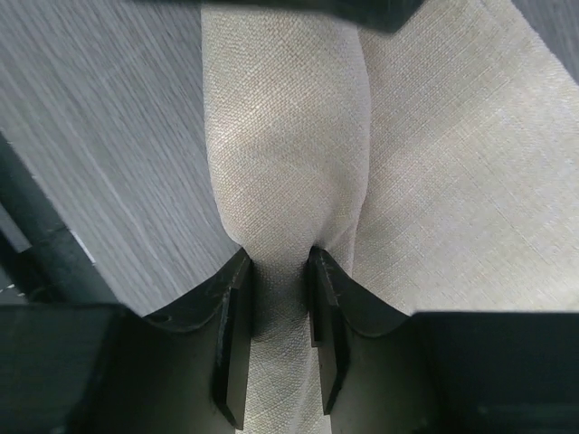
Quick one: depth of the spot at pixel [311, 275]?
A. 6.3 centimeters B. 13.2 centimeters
B
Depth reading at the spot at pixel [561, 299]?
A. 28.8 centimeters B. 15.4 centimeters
B
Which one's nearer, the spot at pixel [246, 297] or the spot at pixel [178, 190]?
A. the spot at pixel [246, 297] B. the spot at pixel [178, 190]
A
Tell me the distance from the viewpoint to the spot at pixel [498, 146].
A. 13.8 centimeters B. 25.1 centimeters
A
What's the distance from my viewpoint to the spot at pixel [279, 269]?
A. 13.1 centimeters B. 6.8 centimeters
A
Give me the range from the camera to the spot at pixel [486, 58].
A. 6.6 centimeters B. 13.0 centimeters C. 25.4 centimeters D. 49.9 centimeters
B
